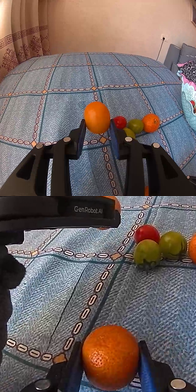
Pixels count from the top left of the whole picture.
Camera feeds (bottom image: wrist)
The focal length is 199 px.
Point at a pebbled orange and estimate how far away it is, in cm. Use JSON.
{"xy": [110, 356], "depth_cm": 10.0}
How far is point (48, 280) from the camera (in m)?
0.219
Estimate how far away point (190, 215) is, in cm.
24.9
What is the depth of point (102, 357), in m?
0.101
